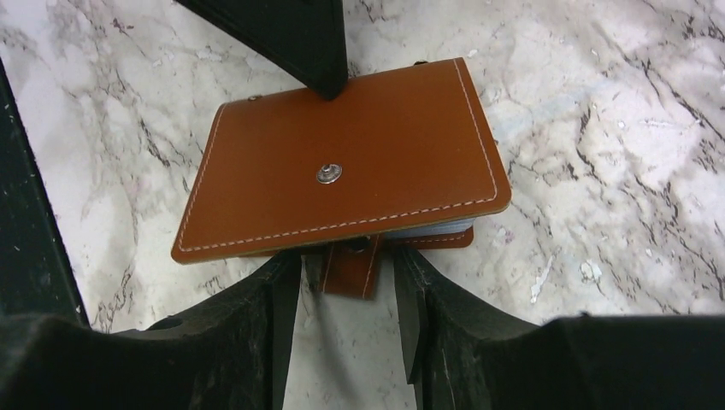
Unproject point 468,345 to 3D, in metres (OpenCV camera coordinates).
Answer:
(0.015, 0.020, 0.054)

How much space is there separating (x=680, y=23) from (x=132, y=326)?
0.27 metres

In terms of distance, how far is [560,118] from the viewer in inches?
5.75

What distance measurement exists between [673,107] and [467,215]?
102 mm

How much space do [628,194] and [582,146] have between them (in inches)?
0.96

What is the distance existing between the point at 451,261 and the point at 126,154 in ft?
0.55

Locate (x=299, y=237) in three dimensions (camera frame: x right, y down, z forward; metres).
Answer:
(-0.020, 0.009, 0.110)

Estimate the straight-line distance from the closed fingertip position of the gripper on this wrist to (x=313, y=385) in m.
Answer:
0.06

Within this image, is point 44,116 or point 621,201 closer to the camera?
point 621,201

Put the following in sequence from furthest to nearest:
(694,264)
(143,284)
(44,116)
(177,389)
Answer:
1. (44,116)
2. (143,284)
3. (694,264)
4. (177,389)

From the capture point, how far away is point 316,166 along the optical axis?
12.6 cm

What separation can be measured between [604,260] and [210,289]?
0.17 meters

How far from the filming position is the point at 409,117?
0.13 m

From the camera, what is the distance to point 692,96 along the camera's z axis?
137 mm

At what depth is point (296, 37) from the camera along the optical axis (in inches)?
4.92

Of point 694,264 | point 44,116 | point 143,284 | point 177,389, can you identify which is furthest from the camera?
point 44,116

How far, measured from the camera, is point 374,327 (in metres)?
0.15

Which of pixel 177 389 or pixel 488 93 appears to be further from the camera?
pixel 488 93

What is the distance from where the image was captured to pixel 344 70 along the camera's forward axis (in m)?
0.14

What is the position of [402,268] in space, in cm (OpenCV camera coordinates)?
(1.3, 2.1, 12.7)

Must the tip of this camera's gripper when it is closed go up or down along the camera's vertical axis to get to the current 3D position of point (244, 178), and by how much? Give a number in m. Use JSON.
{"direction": "up", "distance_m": 0.029}

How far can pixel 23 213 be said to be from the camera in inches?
7.73

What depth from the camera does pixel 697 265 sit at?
0.13 metres

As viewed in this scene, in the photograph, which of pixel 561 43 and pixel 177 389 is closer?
pixel 177 389

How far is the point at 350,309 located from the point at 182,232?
7.3cm

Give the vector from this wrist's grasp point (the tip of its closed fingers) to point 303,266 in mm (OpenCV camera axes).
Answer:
(-20, 7, 12)

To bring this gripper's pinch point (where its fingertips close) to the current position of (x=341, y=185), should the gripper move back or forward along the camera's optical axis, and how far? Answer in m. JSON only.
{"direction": "back", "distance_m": 0.031}
